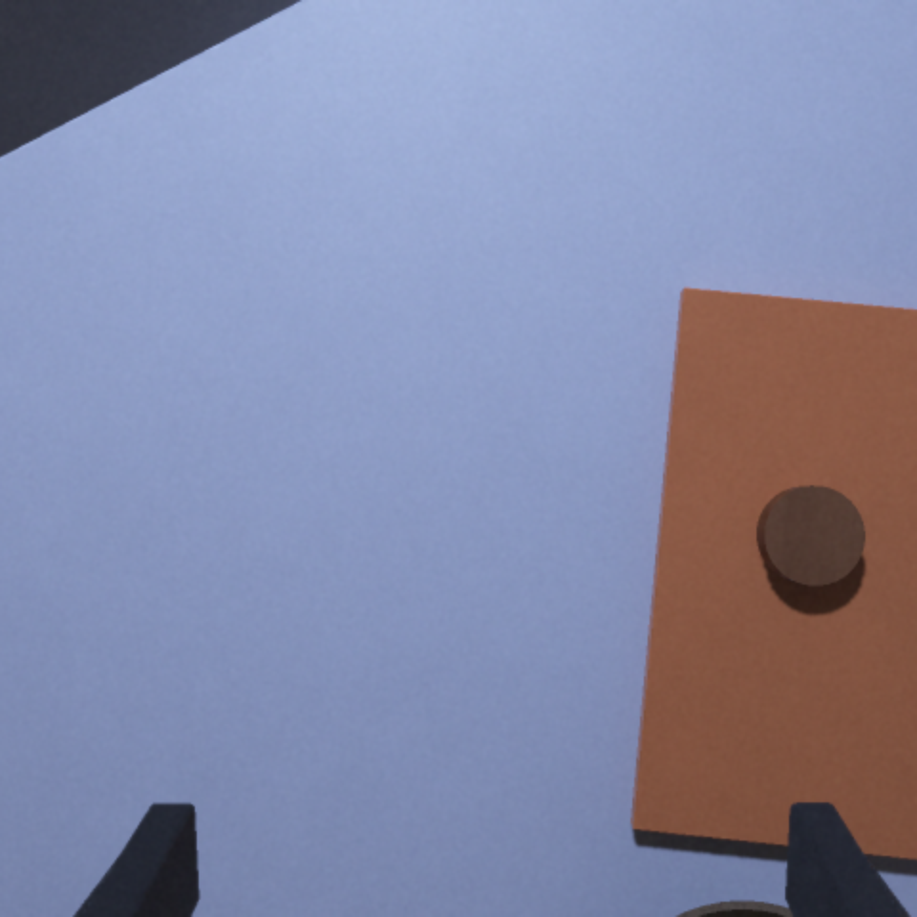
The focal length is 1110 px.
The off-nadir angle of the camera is 4 deg.
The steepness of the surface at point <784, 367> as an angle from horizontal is 0 deg.
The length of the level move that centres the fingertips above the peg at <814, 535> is 0.096 m.
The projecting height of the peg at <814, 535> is 0.012 m.
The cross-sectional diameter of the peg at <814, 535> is 0.030 m.
